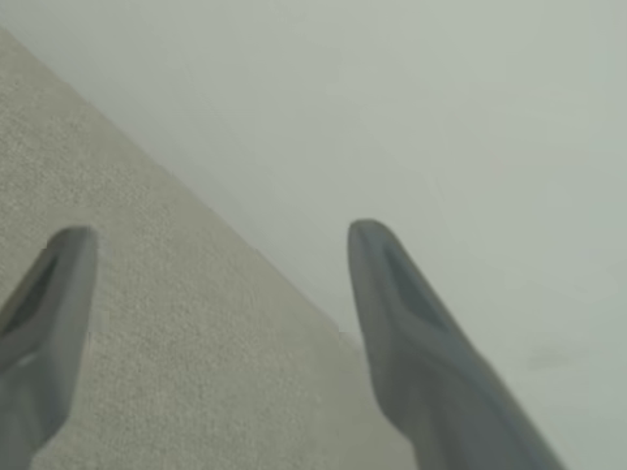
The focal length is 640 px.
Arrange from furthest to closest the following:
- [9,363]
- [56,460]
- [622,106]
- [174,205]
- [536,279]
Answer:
1. [536,279]
2. [622,106]
3. [174,205]
4. [56,460]
5. [9,363]

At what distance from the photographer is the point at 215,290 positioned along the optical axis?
0.40 metres

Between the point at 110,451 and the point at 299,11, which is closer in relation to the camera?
the point at 110,451

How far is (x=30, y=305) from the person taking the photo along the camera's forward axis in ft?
0.28

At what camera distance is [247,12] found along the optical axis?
0.56 metres

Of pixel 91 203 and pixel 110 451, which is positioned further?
pixel 91 203

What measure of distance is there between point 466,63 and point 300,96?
0.16 metres

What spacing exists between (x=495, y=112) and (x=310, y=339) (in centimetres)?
33.0

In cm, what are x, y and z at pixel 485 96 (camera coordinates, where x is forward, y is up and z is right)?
(65.6, 14.0, 17.1)

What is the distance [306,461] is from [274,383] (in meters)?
0.05

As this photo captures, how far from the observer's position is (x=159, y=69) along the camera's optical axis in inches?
22.67

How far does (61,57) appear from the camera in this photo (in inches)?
21.73

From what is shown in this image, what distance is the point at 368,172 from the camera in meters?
0.69

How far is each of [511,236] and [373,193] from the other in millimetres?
191

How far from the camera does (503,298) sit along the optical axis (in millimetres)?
851

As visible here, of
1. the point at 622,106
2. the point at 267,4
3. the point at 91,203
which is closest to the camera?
the point at 91,203

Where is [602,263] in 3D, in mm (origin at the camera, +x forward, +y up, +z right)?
(841, -35, 360)

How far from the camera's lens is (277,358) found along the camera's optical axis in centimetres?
42.2

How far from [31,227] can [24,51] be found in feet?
0.51

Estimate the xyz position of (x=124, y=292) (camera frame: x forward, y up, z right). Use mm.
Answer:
(316, -29, -95)

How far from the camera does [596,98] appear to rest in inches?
26.81

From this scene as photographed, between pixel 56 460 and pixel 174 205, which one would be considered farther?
pixel 174 205

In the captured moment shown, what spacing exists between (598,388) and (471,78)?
0.61 metres
